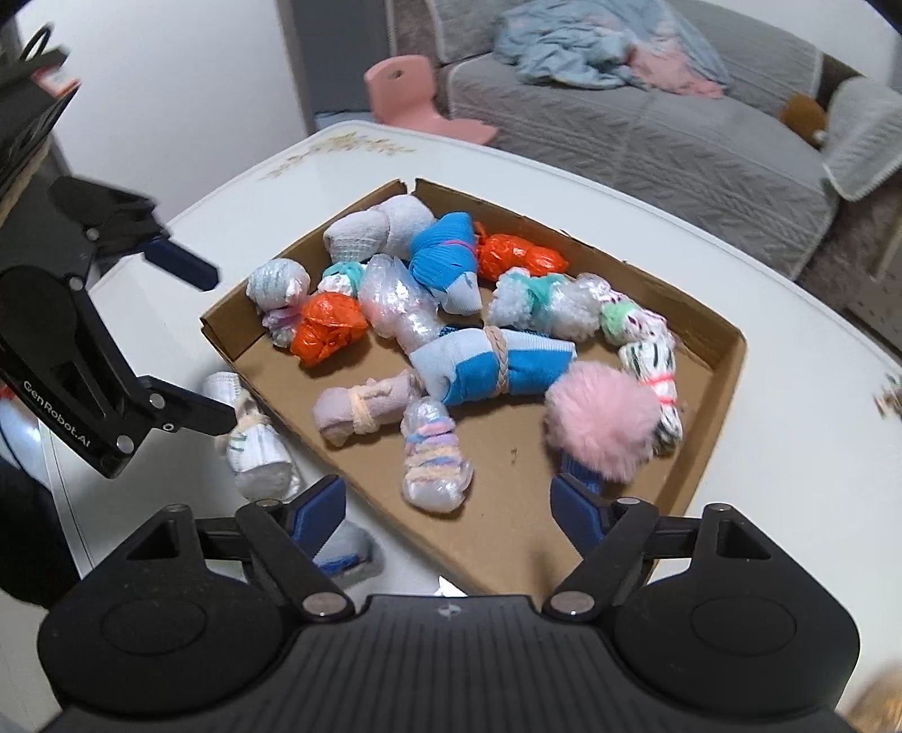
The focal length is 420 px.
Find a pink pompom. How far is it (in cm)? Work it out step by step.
Location: (602, 416)
Edges: (576, 461), (628, 375)
Size in pixels = sqrt((628 - 576)**2 + (461 - 375)**2) = 100 px
Physical size ~ 4.6 cm
Depth = focal length * physical size / size in pixels = 420 * 4.6 / 100 = 19.3 cm
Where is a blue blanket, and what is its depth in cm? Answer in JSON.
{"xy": [584, 44], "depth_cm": 68.1}
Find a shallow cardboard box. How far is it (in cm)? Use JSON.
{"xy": [502, 543], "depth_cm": 19.3}
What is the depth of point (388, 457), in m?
0.21
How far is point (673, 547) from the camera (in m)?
0.08
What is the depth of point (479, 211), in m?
0.28
